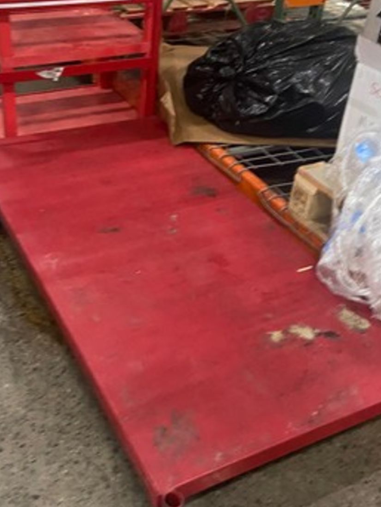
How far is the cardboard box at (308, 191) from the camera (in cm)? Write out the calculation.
Endpoints: (321, 162), (321, 228)
Actual span ≈ 19.5 cm
Apparent span = 228 - 162 = 66 px
Focal length ≈ 660 px
Distance from the camera = focal length * actual span / apparent span = 660 * 19.5 / 66 = 195.0 cm
